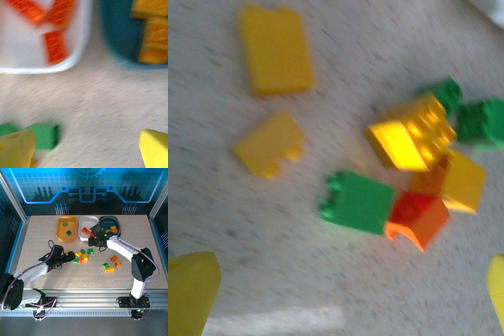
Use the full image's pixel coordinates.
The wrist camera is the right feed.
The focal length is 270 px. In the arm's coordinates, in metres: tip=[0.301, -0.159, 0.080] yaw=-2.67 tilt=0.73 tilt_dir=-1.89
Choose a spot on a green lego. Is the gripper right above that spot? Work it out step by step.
Green lego: pixel (359, 201)
Going straight down, the gripper lands at: (285, 230)
Error right in the image ≈ 0.039 m
Error up in the image ≈ 0.015 m
Image right, in the arm's axes = (cos(yaw), sin(yaw)) = (cos(-2.67), sin(-2.67)) = (-0.891, -0.454)
Image up, in the arm's axes = (-sin(yaw), cos(yaw)) = (0.454, -0.891)
Move = error right × image right + error up × image up = 0.039 × (-0.891, -0.454) + 0.015 × (0.454, -0.891) = (-0.028, -0.031) m
Target = tip + move = (0.301, -0.159) + (-0.028, -0.031) = (0.273, -0.190) m
Distance to move = √((-0.028)² + (-0.031)²) = 0.042 m
Lined up (within 0.02 m)? 0.042 ≥ 0.02, so no
